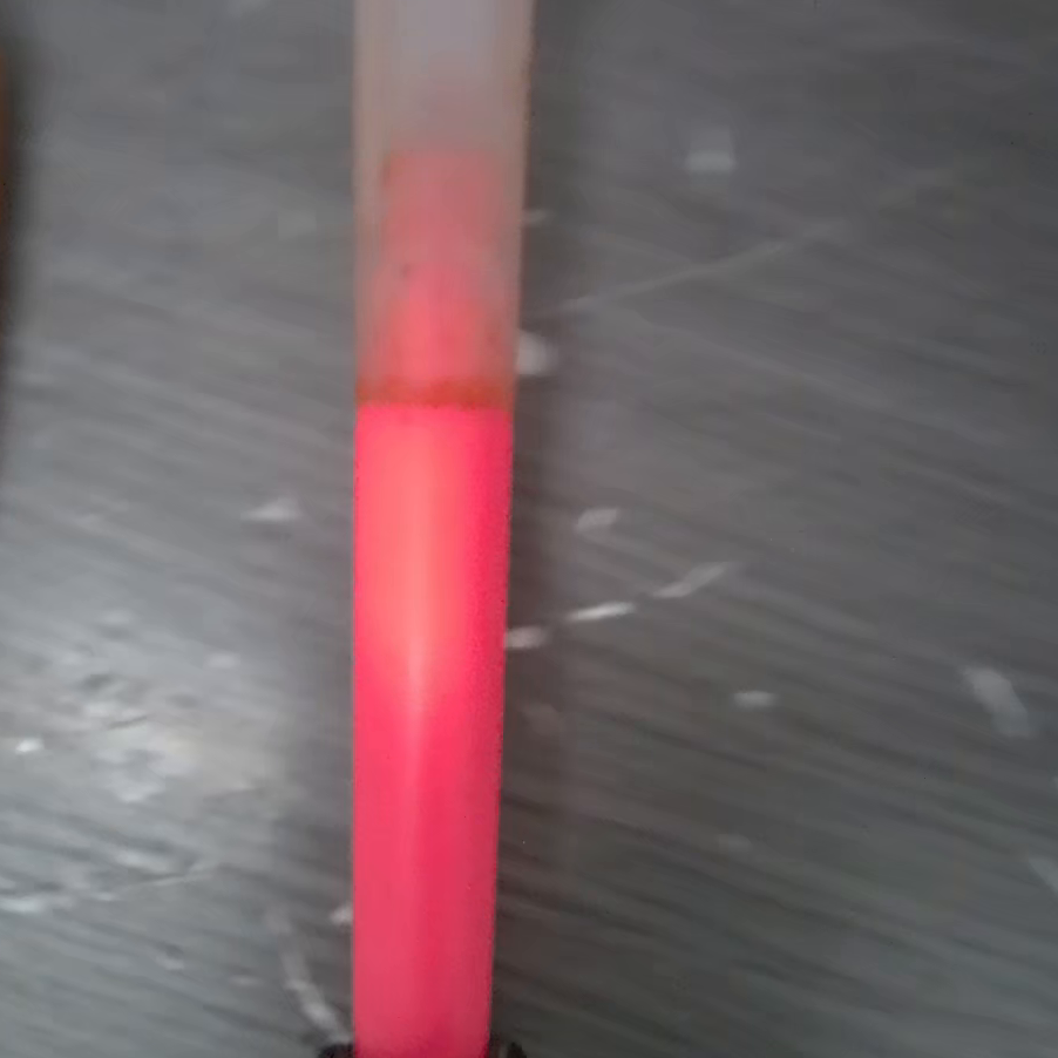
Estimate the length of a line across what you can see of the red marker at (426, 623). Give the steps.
Physical size: about 1.4 cm
Opposite edges: (356, 623), (504, 625)
Size in pixels = sqrt((504 - 356)^2 + (625 - 623)^2) = 148 px
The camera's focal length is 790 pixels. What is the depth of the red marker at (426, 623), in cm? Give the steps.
Distance from the camera = focal length * physical size / size in pixels = 790 * 1.4 / 148 = 7.5 cm
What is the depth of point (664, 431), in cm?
8.3
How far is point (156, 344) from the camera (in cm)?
8.6
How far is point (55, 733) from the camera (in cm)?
9.6
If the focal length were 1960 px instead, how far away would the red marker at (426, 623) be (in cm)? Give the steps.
Distance from the camera = focal length * physical size / size in pixels = 1960 * 1.4 / 148 = 18.5 cm
